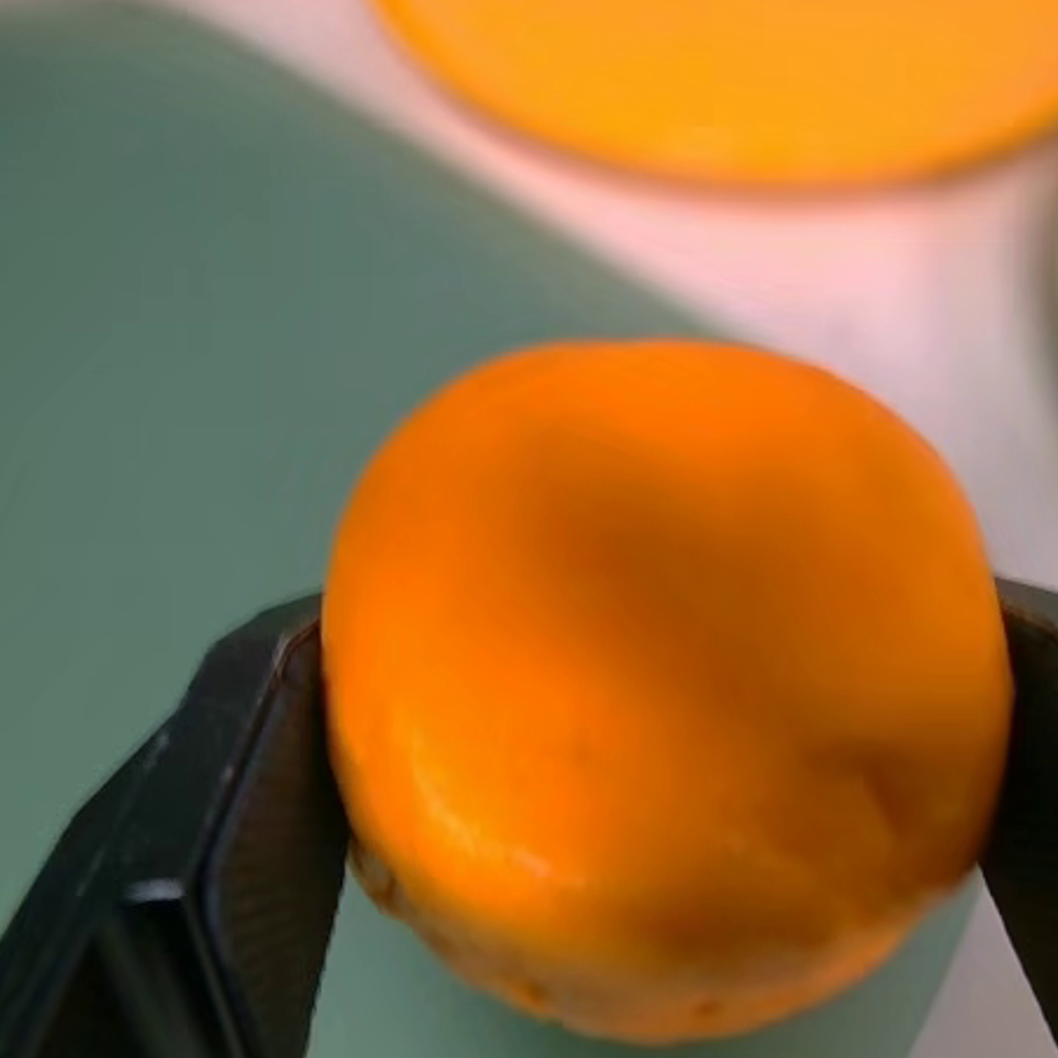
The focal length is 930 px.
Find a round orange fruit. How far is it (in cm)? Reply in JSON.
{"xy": [662, 683], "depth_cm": 6.7}
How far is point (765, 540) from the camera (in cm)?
7.3
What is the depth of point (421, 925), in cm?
7.2
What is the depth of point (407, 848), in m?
0.07
